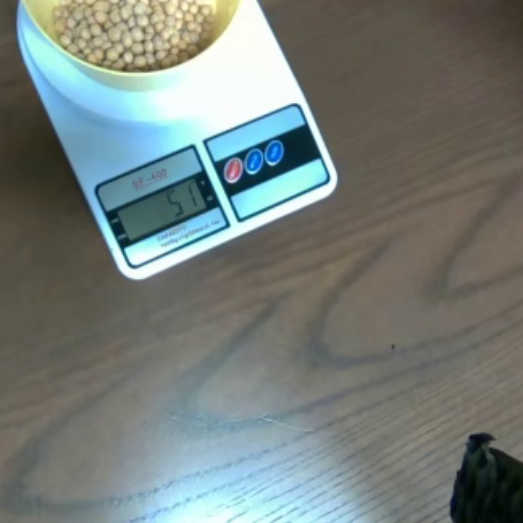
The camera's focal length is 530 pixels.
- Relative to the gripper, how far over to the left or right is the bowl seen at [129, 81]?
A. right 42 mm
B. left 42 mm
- B. left 42 mm
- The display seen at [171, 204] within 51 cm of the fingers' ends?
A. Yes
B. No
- A. Yes
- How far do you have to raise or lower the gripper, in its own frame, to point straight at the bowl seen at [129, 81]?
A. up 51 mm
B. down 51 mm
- A. up 51 mm
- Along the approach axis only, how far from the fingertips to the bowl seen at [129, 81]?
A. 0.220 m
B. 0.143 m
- A. 0.220 m
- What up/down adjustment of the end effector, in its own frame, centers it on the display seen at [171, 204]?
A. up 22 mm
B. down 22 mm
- B. down 22 mm
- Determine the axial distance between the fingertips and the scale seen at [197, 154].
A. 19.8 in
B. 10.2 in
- B. 10.2 in
